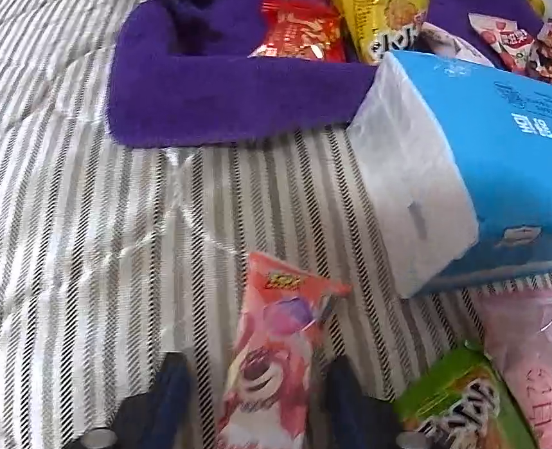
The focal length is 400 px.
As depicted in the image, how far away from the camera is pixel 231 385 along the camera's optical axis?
0.100 meters

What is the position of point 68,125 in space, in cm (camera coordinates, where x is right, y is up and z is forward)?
(-10.1, 5.1, 17.2)

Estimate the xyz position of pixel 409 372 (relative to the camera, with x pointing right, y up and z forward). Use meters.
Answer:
(0.049, -0.053, 0.132)

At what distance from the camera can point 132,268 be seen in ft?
0.457

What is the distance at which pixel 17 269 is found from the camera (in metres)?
0.131

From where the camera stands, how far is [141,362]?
0.397ft

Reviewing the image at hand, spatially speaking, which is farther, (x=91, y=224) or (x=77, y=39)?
(x=77, y=39)

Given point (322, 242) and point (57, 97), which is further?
point (57, 97)

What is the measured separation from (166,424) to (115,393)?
0.039 metres

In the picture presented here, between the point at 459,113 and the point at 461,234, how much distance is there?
44 mm

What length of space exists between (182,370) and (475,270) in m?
0.105

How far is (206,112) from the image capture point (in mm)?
159

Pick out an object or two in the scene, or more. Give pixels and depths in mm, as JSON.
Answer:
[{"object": "flat pale pink sachet", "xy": [537, 360], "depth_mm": 122}, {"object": "green pouch", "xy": [468, 415], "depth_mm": 96}, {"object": "fuzzy purple towel", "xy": [210, 83], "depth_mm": 151}, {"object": "long pink wafer packet", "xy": [267, 444], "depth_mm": 83}, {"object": "soft rectangular tissue pack", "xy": [518, 174], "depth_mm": 114}]

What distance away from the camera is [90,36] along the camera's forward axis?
21.2 cm

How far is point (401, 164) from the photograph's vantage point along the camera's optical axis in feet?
0.472

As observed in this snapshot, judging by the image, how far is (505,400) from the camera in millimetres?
108

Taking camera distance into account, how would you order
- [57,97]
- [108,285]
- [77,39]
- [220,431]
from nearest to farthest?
[220,431] → [108,285] → [57,97] → [77,39]

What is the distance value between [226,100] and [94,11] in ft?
0.538
